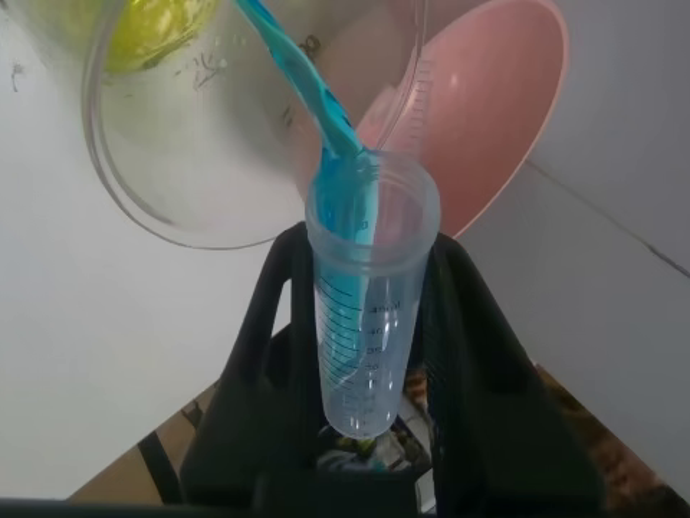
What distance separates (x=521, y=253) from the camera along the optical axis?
522mm

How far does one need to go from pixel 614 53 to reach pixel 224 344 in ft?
1.071

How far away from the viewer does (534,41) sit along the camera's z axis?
227 millimetres

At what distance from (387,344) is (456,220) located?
0.589 feet

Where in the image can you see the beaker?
(181, 187)

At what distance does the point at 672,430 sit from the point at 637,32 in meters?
0.368

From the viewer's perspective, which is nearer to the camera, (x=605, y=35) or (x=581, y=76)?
(x=605, y=35)

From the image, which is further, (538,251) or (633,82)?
(538,251)

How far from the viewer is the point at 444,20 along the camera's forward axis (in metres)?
0.168

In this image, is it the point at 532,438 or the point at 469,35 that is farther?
the point at 469,35

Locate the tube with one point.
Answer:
(365, 311)

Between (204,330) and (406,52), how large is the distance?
234 mm

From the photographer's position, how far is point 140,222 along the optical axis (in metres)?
0.227

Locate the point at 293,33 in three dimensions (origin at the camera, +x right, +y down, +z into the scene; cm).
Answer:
(-2.3, -10.2, 21.1)

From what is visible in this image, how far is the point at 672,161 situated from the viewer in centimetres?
30.8

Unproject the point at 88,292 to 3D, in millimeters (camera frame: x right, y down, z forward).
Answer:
(-134, 18, 238)

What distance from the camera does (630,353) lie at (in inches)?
17.68

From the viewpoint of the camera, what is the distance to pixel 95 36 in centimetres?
16.1

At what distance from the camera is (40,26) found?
150 millimetres
